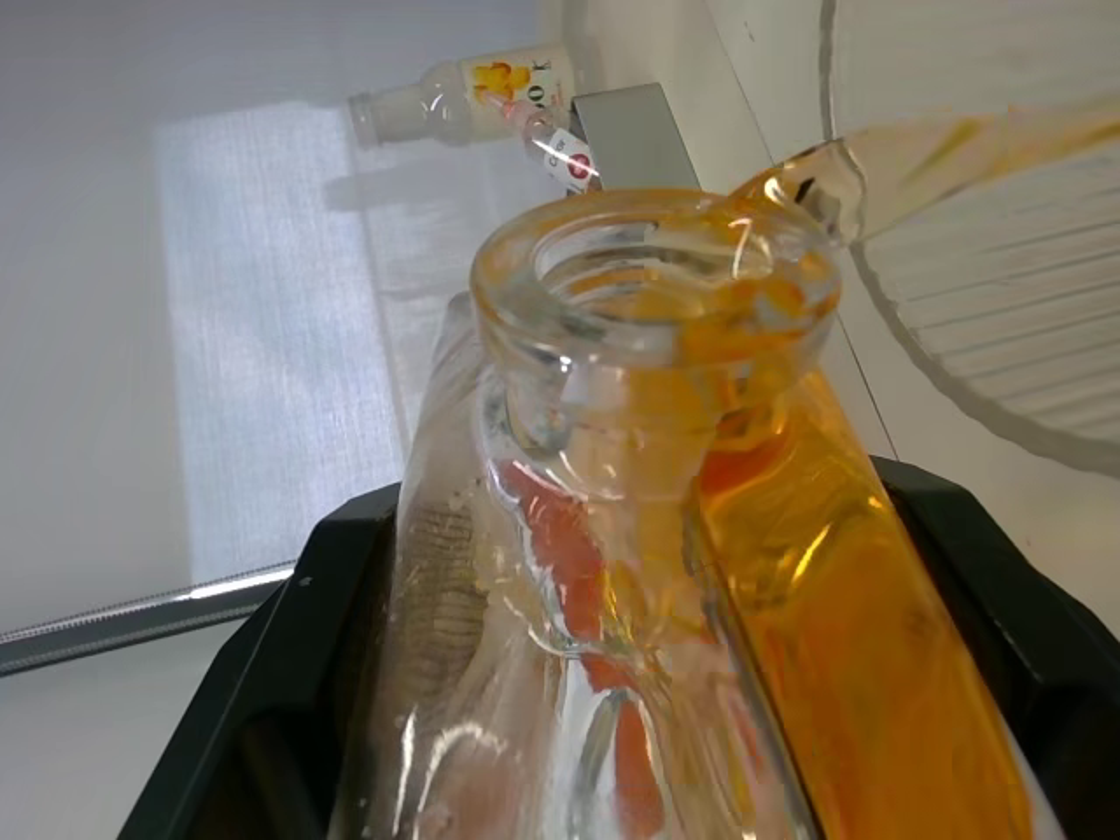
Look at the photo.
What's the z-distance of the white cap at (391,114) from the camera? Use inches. It's roughly 20.9 inches from the lens.
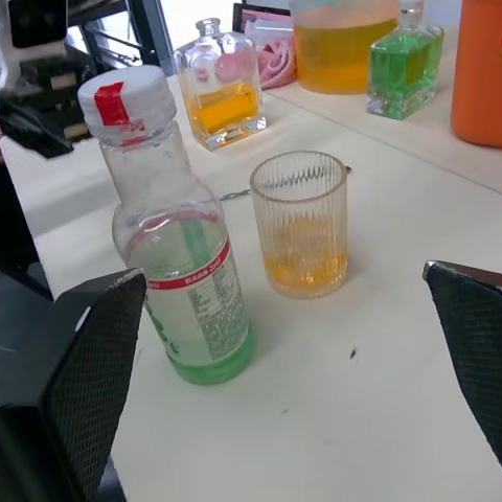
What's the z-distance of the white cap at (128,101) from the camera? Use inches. It's roughly 6.5 inches from the lens.
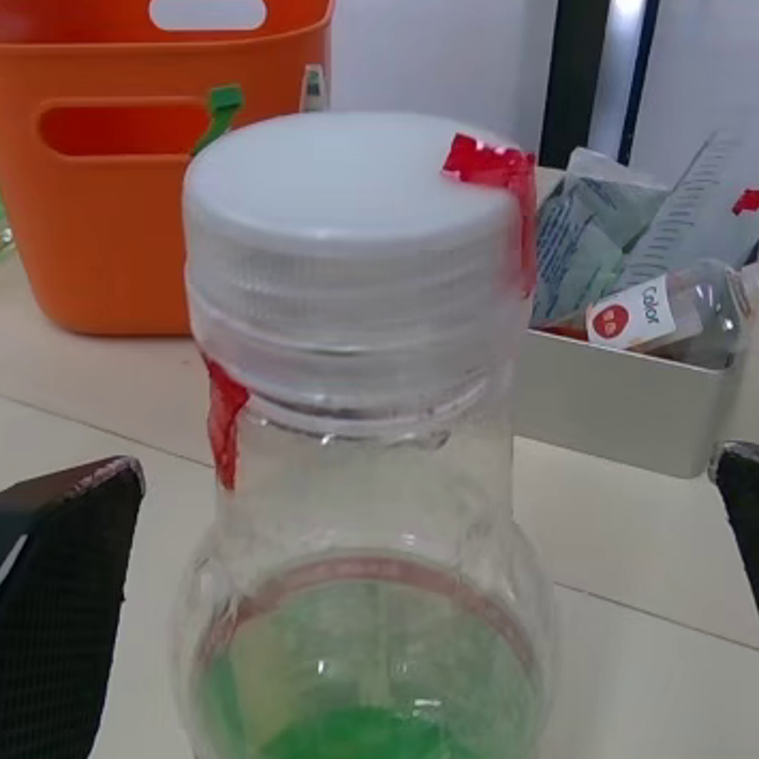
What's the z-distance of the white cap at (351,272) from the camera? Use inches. It's roughly 2.9 inches from the lens.
